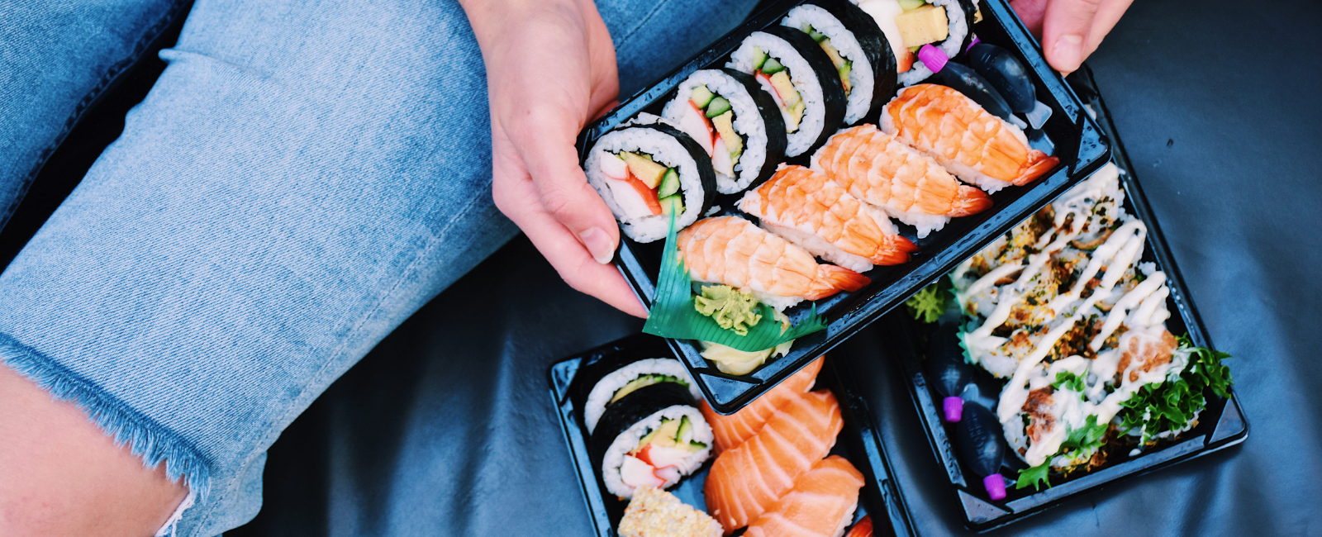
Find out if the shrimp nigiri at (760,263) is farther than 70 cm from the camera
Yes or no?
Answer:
no
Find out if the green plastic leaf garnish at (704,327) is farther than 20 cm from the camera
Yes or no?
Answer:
yes
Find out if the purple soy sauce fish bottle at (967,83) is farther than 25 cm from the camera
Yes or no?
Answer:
yes
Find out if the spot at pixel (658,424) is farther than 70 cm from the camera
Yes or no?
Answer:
no
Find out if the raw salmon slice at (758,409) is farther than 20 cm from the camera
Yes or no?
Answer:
yes
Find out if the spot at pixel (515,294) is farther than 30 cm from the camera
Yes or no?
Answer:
yes
